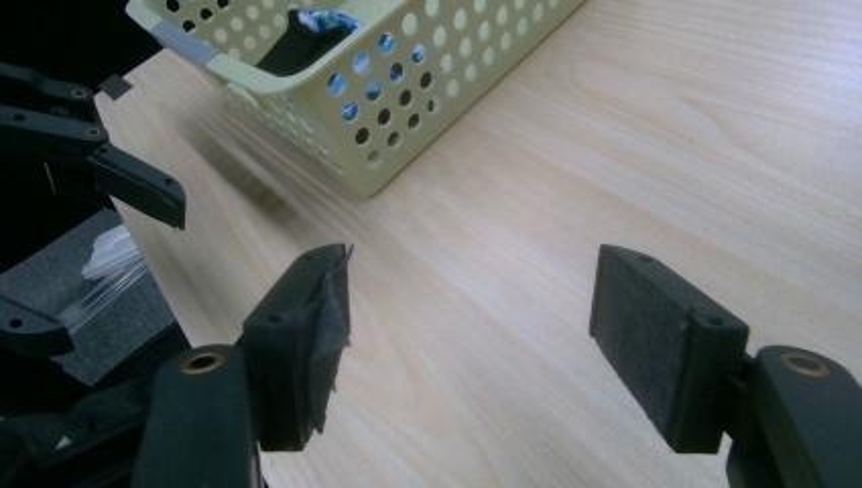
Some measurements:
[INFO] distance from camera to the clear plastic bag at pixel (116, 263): 120.0 cm.
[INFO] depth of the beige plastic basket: 20.6 cm.
